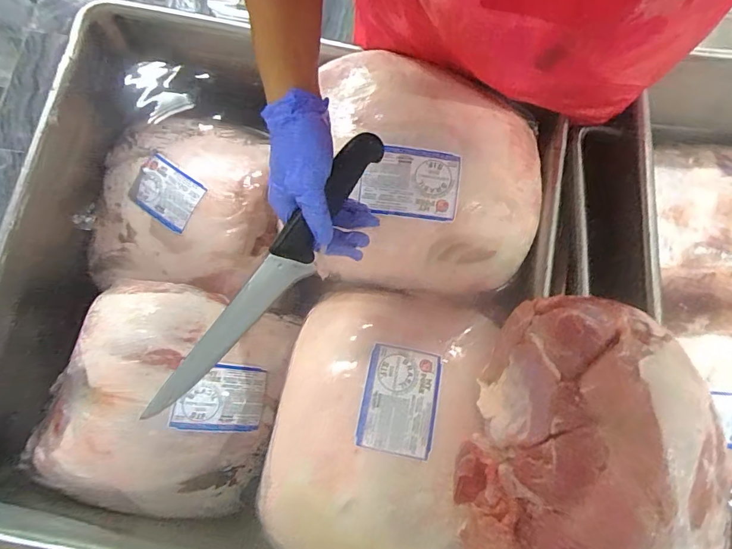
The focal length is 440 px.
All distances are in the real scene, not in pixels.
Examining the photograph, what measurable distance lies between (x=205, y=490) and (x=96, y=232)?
37.4 centimetres

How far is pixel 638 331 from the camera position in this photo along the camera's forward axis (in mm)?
363

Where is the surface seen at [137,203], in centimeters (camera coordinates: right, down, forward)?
(-30.5, -9.5, 59.2)

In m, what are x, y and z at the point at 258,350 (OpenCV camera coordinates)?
(-0.131, 0.093, 0.541)

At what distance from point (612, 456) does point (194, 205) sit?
1.755 ft

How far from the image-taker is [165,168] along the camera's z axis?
0.59 m

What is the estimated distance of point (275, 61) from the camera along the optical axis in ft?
1.12

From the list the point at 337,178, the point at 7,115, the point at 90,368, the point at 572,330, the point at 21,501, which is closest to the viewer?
the point at 572,330

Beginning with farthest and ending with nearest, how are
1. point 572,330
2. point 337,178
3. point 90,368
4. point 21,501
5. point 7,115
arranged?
point 7,115, point 21,501, point 90,368, point 337,178, point 572,330

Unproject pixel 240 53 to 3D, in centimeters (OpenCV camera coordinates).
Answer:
(-18.6, -32.7, 65.5)

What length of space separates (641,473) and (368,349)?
260 mm

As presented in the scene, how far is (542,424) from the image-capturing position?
1.126ft

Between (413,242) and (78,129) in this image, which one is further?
(78,129)

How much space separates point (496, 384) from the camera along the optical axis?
0.38m

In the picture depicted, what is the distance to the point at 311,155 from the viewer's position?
0.35 metres

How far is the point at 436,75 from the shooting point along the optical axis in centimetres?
51.8

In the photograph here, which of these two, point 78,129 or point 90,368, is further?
point 78,129

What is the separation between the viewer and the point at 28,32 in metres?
1.29

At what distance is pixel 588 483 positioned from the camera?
0.31 m

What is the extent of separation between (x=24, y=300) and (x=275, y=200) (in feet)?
1.27

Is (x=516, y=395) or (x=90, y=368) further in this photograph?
(x=90, y=368)

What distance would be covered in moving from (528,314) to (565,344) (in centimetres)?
4.0

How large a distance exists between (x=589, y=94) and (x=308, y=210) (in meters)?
0.34
